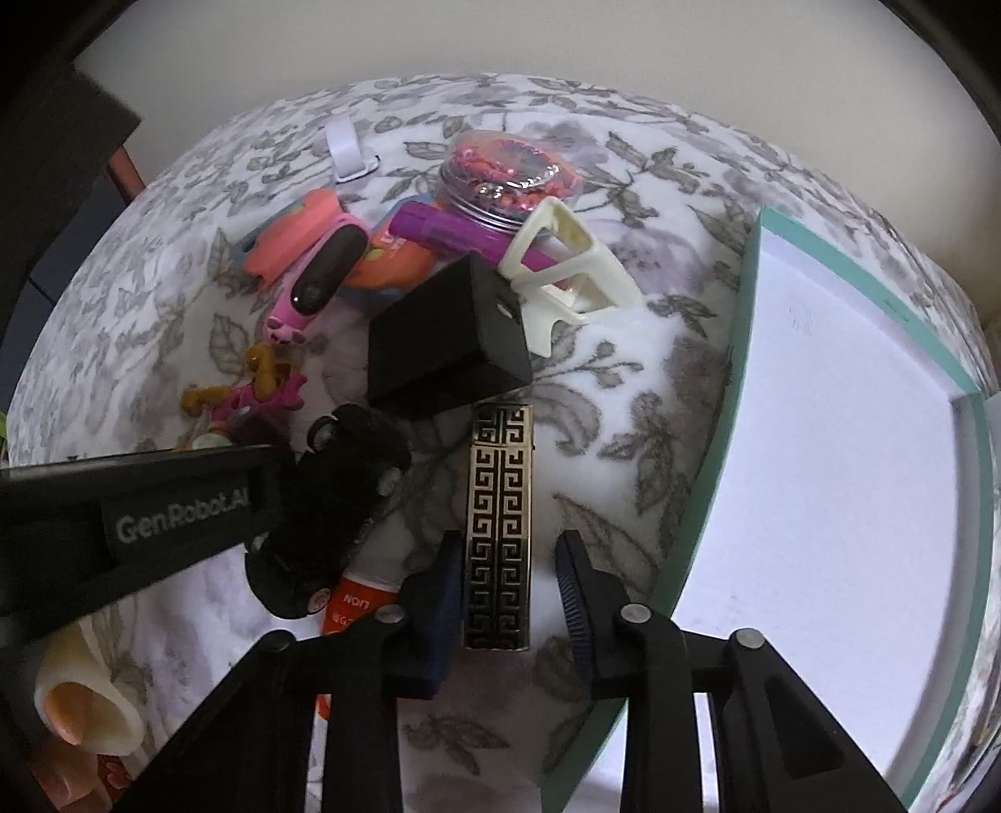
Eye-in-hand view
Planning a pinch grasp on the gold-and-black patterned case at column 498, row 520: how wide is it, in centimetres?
~1.9 centimetres
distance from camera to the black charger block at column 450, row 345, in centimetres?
~10.6 centimetres
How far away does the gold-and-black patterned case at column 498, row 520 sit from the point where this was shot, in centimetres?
~11.5 centimetres
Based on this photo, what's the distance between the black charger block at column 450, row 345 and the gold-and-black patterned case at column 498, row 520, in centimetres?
~5.4 centimetres
